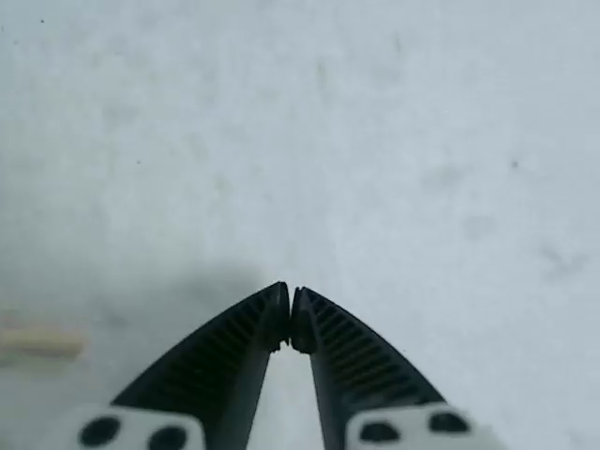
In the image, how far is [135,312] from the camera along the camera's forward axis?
135mm

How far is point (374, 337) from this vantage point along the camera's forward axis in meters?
0.104

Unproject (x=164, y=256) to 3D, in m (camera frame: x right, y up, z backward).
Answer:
(-0.048, -0.010, -0.140)

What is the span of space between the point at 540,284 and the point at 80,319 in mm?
170

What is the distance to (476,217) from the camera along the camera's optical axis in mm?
170

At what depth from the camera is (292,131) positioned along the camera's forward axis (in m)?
0.157

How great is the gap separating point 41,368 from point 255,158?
9.4cm

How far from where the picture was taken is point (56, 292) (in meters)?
0.130

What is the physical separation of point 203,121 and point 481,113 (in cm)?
11.4

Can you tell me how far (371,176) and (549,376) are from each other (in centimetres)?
10.6

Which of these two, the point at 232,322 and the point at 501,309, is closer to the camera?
the point at 232,322

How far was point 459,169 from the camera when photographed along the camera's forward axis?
172 millimetres

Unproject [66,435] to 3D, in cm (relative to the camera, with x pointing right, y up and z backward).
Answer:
(-4.2, -3.6, -7.2)

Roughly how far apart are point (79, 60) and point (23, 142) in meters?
0.033

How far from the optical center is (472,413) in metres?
0.157

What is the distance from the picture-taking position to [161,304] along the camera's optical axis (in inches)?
5.40

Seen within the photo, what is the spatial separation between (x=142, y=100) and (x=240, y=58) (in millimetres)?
38

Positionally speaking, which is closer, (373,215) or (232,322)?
(232,322)

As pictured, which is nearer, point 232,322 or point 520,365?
point 232,322

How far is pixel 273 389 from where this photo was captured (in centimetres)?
14.1

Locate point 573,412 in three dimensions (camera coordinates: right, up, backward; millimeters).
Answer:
(104, -74, -167)
